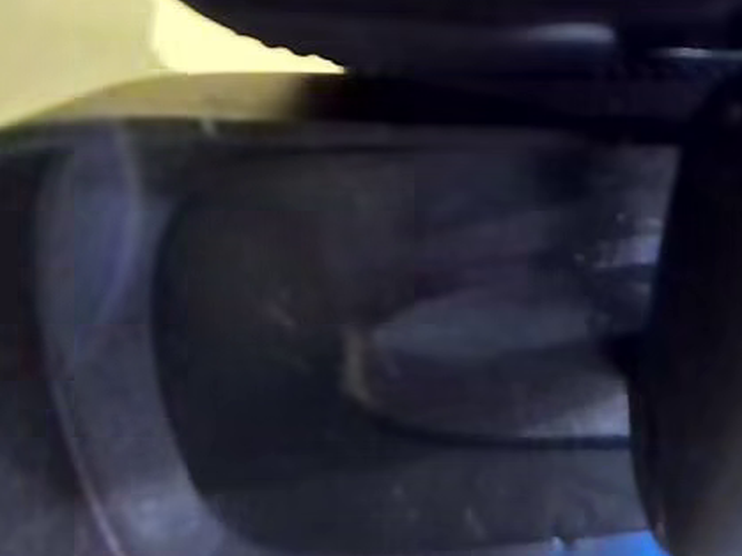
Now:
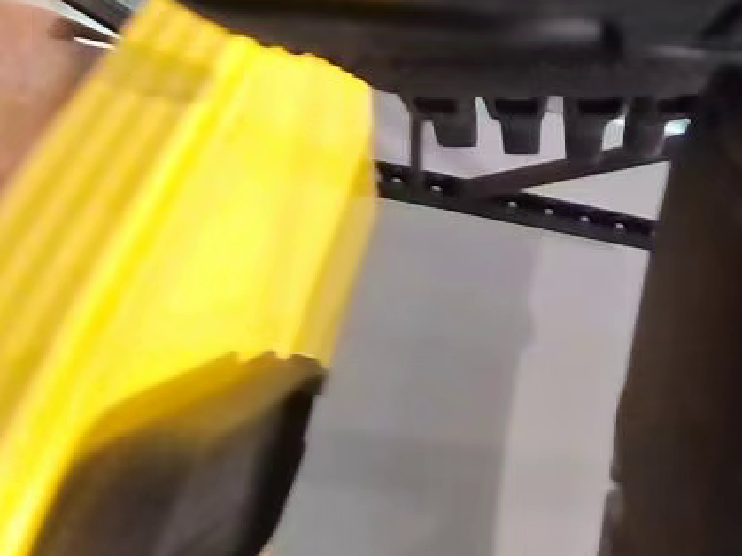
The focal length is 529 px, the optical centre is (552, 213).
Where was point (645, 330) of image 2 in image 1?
on the gripper
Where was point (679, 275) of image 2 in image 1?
on the gripper
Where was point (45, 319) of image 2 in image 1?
out of view
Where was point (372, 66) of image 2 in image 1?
on the gripper
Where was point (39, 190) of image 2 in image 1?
out of view
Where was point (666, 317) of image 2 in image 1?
on the gripper
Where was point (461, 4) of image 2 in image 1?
on the gripper
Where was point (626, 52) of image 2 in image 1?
on the gripper
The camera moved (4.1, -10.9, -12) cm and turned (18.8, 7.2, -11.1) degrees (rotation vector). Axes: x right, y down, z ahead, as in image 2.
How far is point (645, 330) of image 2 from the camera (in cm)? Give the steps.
Match in image 1: it moves with the camera, so can't triangulate
Depth by eye: about 7.6 cm
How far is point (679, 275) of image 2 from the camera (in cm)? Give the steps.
Match in image 1: it moves with the camera, so can't triangulate
Depth by eye: about 6.7 cm
